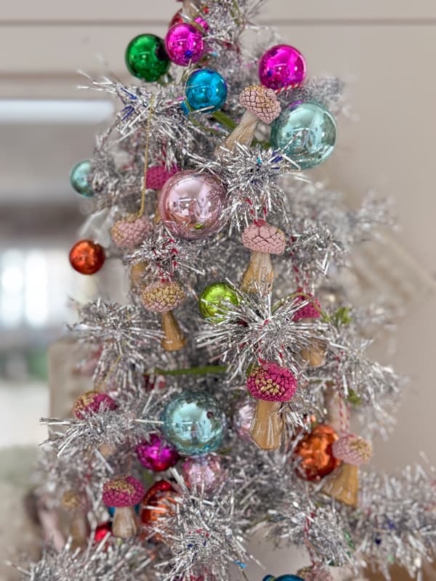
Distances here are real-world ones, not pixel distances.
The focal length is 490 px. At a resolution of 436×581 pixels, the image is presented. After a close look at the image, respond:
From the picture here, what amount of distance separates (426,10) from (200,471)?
3.26 feet

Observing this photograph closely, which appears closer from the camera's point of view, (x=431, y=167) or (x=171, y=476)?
(x=171, y=476)

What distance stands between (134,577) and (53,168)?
3.43 feet

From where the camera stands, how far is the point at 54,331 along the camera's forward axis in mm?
1400

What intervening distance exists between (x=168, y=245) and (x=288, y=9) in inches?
30.6

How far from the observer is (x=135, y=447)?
595 millimetres

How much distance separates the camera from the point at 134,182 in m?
0.59

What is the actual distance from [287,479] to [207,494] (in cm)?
12

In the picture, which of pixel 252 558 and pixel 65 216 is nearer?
pixel 252 558

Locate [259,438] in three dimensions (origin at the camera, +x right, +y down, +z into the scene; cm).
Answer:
(4, 15, 48)

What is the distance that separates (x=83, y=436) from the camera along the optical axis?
504 mm

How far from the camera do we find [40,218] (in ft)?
4.46

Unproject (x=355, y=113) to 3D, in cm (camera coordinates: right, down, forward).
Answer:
(30, -38, 105)

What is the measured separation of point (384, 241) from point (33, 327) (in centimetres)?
97

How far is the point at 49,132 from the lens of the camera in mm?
1251

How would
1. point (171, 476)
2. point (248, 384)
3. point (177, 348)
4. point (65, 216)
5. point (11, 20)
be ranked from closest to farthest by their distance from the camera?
1. point (248, 384)
2. point (177, 348)
3. point (171, 476)
4. point (11, 20)
5. point (65, 216)

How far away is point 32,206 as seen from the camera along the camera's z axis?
1.35 meters

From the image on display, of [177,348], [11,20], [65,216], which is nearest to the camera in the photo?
[177,348]

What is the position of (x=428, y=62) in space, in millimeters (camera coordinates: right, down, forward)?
(434, -470, 1008)

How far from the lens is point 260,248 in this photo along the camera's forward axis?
466 millimetres

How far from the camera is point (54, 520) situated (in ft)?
2.78

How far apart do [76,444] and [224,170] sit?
32cm
